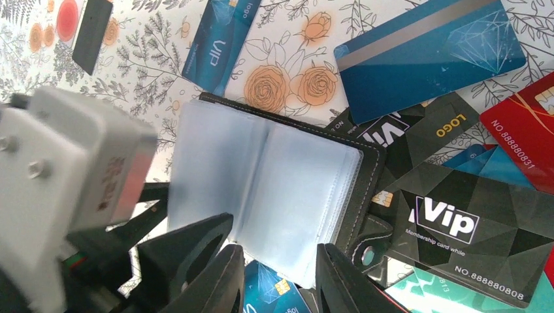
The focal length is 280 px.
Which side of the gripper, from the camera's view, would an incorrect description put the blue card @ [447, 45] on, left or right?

Left.

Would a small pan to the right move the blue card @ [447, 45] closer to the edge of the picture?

No.

